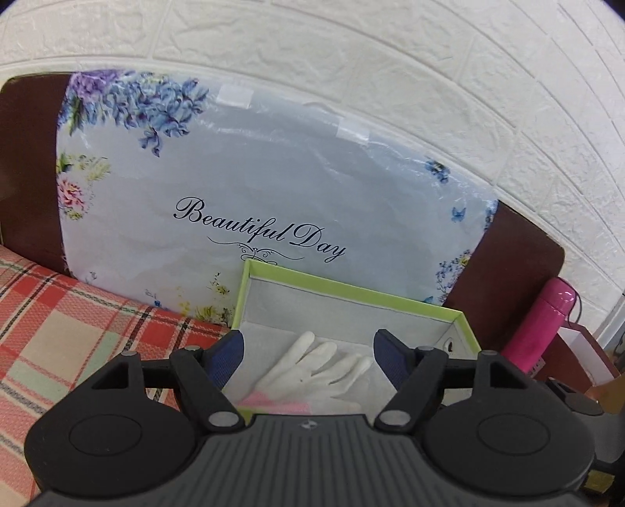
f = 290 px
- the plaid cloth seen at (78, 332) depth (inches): 9.2
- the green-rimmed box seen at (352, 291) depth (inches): 12.3
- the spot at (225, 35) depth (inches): 7.6
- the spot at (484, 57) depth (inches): 8.0
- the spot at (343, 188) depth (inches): 10.2
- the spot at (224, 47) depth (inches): 7.9
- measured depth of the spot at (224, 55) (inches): 8.1
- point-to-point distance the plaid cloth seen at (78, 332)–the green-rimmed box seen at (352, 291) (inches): 12.1
